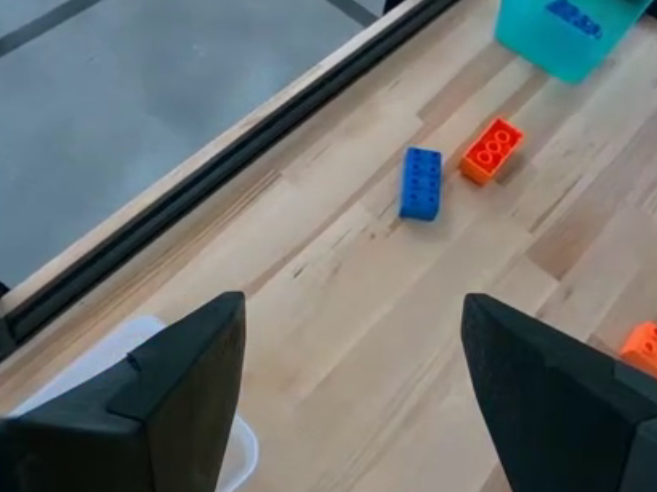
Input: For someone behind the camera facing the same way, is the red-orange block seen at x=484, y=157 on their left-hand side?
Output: no
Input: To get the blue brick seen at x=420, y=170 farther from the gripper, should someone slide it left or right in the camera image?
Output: right
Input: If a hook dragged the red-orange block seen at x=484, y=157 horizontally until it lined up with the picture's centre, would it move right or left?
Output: left
